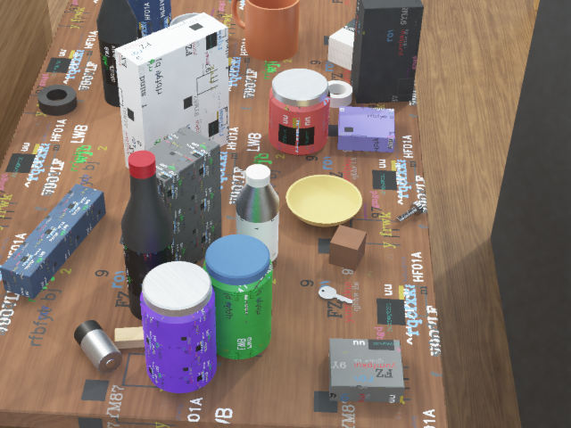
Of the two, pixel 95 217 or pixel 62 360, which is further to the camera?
pixel 95 217

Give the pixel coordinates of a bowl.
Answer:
(324, 200)

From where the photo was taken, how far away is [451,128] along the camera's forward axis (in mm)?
2874

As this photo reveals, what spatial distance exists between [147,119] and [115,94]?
218 mm

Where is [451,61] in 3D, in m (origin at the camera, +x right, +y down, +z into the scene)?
(0.506, -0.468, 3.144)

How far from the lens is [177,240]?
4.230 ft

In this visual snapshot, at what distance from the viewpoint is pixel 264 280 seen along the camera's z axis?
3.798ft

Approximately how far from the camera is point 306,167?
4.963 ft

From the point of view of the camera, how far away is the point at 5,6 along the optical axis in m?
1.87

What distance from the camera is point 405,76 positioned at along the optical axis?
1.62 m

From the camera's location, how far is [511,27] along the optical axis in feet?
10.86

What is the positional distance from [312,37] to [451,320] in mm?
821

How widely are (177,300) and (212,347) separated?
9.3 centimetres

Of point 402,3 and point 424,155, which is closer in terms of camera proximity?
point 402,3

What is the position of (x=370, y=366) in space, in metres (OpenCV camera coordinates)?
(0.098, 0.176, 1.185)

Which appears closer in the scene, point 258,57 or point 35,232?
point 35,232

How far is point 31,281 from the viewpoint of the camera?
1274 mm

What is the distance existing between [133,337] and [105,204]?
0.890 feet
